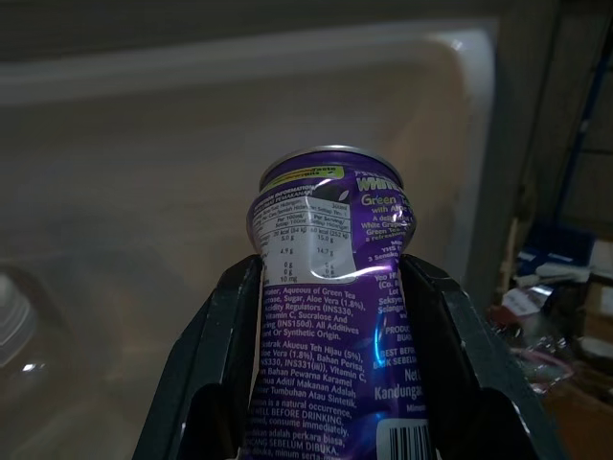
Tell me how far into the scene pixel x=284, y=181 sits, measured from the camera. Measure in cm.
10.5
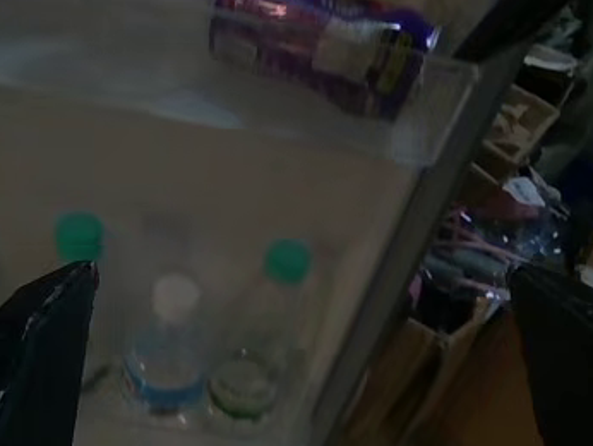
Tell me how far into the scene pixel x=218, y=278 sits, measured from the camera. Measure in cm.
42.5
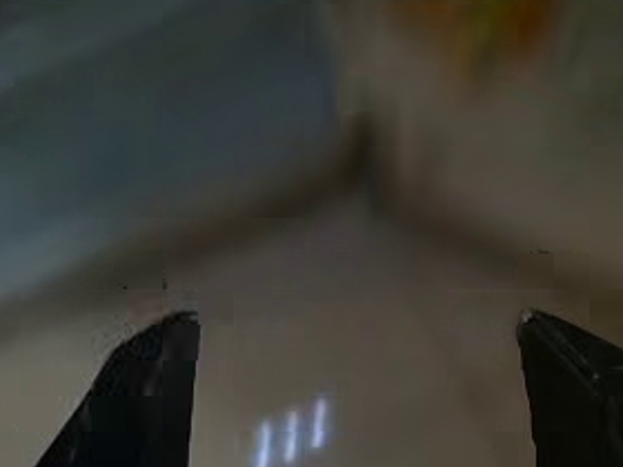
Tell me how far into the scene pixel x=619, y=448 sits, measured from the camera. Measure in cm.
7.7
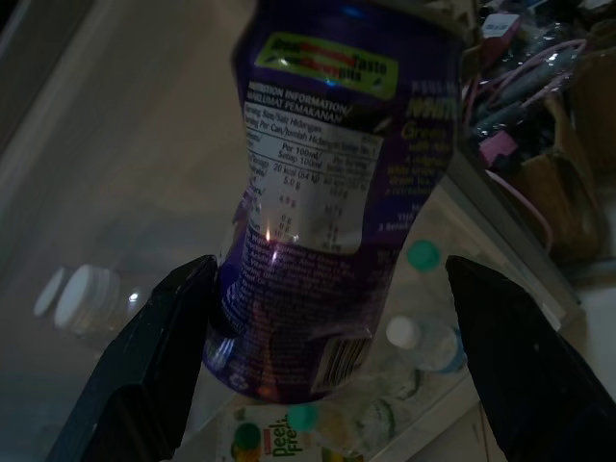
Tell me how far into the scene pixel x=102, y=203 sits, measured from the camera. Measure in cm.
25.0
